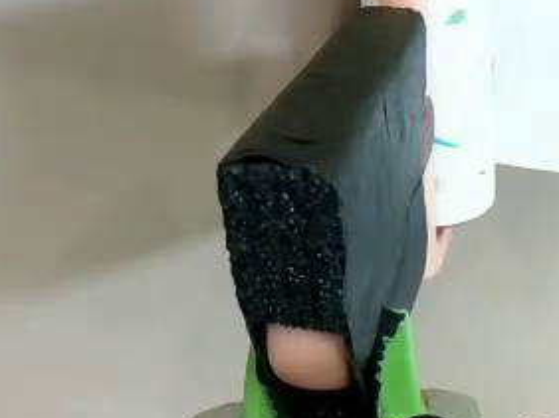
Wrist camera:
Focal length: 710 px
**Question:** Please tell me the depth of pixel column 115, row 8 as seen from the camera.
[A] 0.19 meters
[B] 0.36 meters
[C] 0.66 meters
**Answer:** A

**Question:** If you measured from the camera, would pixel column 528, row 187 or pixel column 52, row 165 be closer?
[A] pixel column 528, row 187
[B] pixel column 52, row 165
**Answer:** B

**Question:** Is the gap between the camera and pixel column 84, row 222 smaller than 0.4 meters?
[A] No
[B] Yes
**Answer:** B

